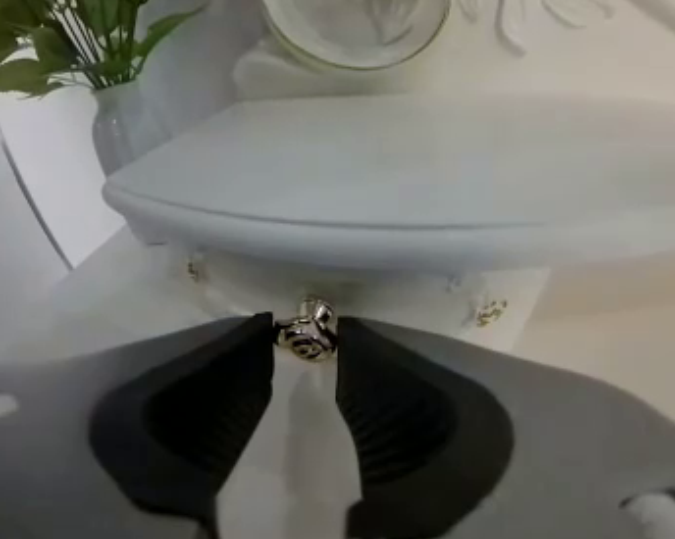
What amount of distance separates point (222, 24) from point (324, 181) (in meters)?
0.176

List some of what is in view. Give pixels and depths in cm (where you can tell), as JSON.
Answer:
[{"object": "curved shelf", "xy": [522, 183], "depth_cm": 8.2}, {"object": "silver knob", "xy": [307, 332]}]

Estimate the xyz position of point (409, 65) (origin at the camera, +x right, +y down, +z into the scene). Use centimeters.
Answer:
(4.6, -11.6, 14.5)

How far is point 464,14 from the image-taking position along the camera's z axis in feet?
0.388

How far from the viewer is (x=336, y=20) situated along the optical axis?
0.429 ft

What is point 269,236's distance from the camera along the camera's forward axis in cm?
7.8

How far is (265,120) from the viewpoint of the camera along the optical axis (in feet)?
0.483

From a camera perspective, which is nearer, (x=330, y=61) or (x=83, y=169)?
(x=330, y=61)

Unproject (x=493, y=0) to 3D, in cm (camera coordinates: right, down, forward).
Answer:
(9.2, -13.7, 11.0)

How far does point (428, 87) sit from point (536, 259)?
135mm

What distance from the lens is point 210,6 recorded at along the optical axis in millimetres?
144

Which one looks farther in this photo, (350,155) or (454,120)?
(454,120)

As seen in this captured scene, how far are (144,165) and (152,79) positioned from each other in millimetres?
143

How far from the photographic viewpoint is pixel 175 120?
212mm

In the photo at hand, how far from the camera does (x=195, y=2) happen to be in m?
0.141

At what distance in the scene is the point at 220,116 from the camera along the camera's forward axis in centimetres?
16.6

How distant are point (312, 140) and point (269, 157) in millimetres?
23

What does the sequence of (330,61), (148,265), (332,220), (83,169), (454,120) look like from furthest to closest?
(83,169), (148,265), (330,61), (454,120), (332,220)
